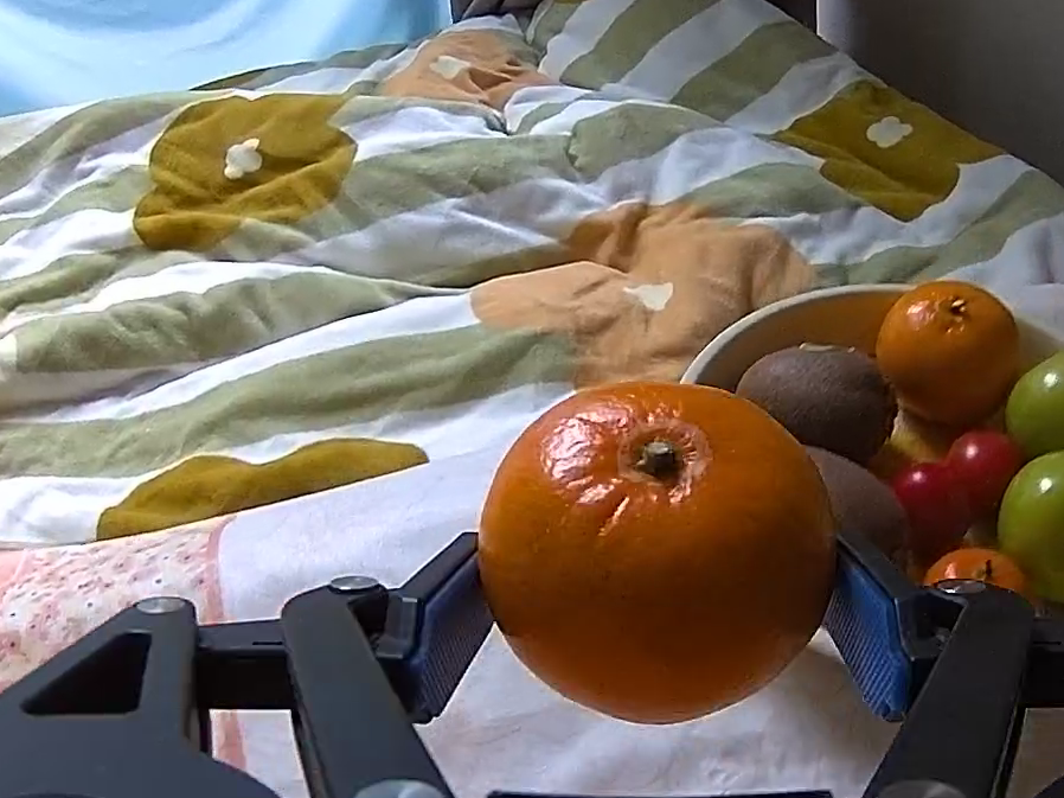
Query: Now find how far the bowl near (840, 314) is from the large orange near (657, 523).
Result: About 271 millimeters
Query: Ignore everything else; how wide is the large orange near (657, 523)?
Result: About 51 millimeters
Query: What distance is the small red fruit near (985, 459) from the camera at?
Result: About 300 millimeters
